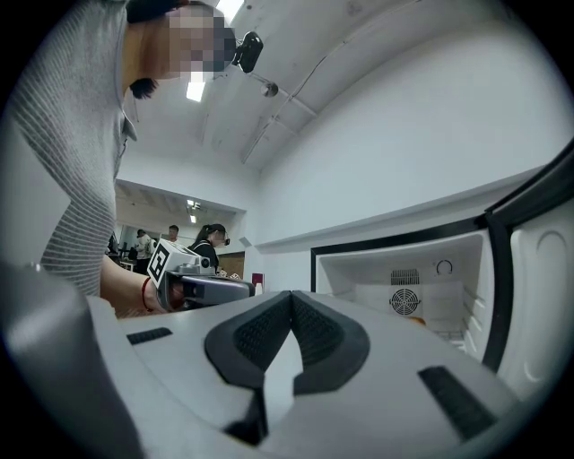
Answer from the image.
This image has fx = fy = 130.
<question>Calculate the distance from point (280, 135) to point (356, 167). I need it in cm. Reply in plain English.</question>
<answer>Straight-line distance, point (280, 135) to point (356, 167): 159.9cm.</answer>
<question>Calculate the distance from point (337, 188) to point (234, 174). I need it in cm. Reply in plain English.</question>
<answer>Straight-line distance, point (337, 188) to point (234, 174): 217.2cm.</answer>
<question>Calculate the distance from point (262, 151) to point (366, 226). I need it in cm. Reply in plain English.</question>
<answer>Straight-line distance, point (262, 151) to point (366, 226): 228.2cm.</answer>
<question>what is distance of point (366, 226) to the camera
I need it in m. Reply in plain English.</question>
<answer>The distance from the camera to point (366, 226) is 0.994m.</answer>
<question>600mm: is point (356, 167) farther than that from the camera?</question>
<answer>yes</answer>
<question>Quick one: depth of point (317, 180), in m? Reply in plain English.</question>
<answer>Point (317, 180) appears at a camera distance of 1.385m.</answer>
